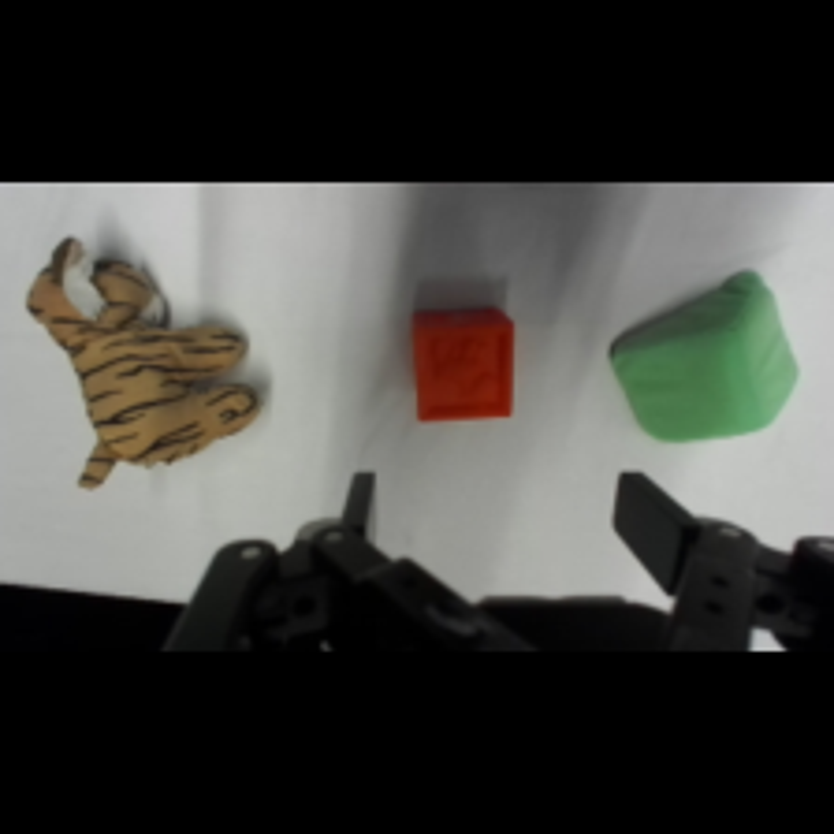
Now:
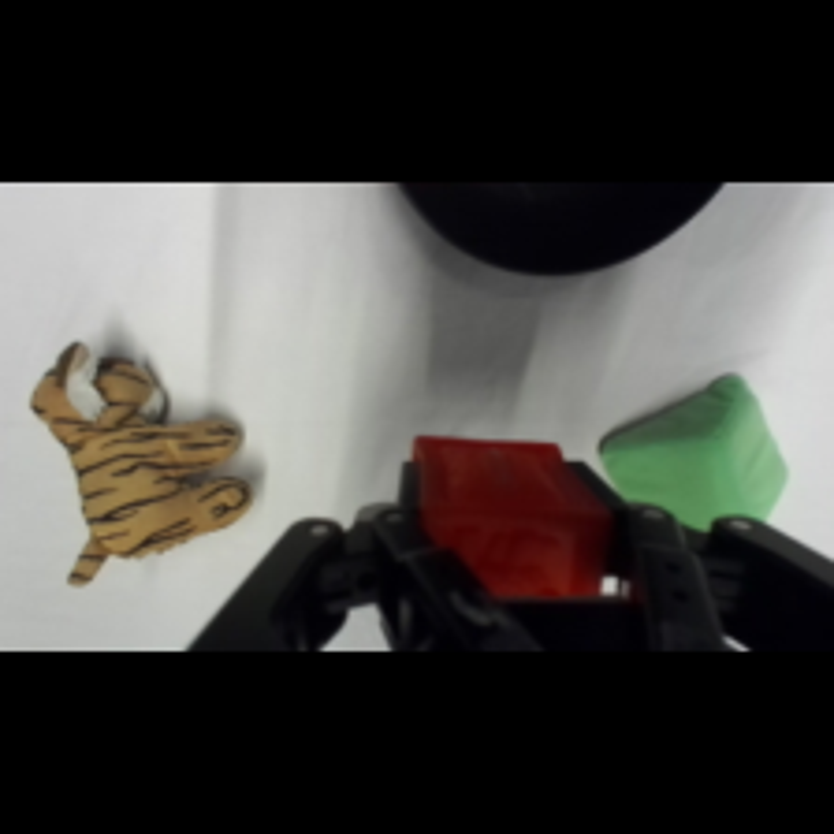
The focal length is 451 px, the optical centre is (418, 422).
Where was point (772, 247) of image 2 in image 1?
out of view
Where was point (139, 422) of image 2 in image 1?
[141, 326]
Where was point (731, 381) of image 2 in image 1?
[747, 277]
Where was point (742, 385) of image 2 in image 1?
[758, 280]
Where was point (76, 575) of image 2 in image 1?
[86, 477]
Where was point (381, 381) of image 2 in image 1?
[388, 284]
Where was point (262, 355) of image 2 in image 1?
[263, 257]
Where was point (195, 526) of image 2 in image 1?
[204, 430]
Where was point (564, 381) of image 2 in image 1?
[576, 281]
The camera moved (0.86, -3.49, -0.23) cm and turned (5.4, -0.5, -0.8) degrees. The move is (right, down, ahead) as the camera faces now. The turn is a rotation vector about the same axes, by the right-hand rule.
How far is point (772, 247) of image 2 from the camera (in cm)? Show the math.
In image 1: out of view, so can't triangulate
Depth ≈ 27.0 cm
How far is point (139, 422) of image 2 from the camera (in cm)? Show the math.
In image 1: (141, 326)
Lens distortion: small
With the camera's turn undone = (141, 326) rotated by (-5.4, 0.5, 0.8) degrees = (152, 366)
Parallax in y = 366 - 422 = -56 px
Pixels from centre = 366 - 422 = -56 px
Depth = (focal length · move down - pixels from centre · move ahead) / parallax = (451 · (-3.49) - (-56) · (-0.23)) / (-56) = (-1573.99 - 12.88) / (-56) = -1586.87 / (-56) = 28.3 cm
